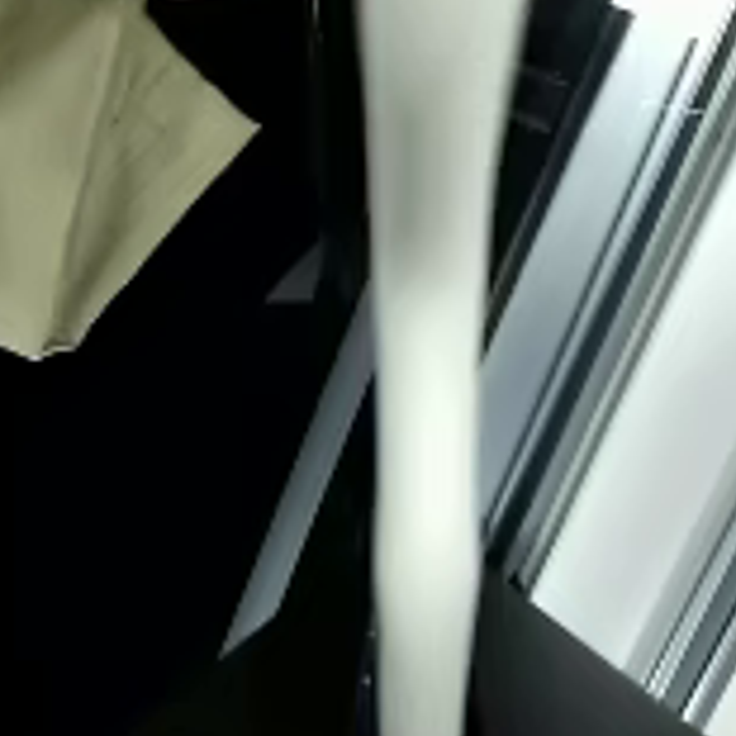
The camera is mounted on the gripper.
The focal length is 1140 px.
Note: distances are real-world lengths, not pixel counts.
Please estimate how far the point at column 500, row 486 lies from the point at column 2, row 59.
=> Straight line: 19.0 cm.
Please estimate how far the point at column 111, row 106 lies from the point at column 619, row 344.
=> Straight line: 16.5 cm.
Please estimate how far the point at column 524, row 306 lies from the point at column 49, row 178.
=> Straight line: 14.5 cm.
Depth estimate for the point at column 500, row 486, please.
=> It's about 35.4 cm away.
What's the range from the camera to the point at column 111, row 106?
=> It's roughly 26.2 cm from the lens.
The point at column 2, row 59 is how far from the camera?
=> Close to 26.0 cm.
